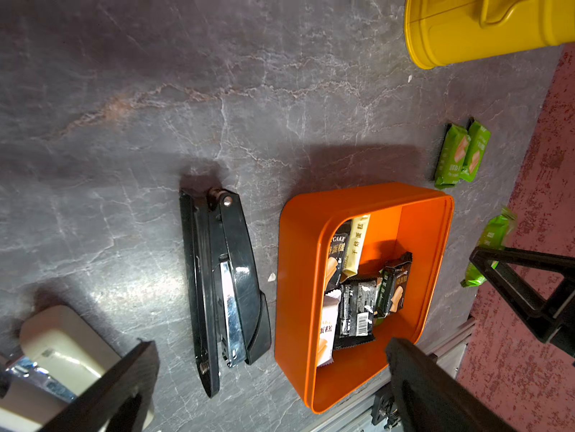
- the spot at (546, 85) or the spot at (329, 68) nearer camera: The spot at (329, 68).
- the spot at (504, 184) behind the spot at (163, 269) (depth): 34.9cm.
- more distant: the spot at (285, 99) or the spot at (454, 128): The spot at (454, 128).
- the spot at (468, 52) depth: 22.2cm.
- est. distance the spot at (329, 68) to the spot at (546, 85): 55.4cm.
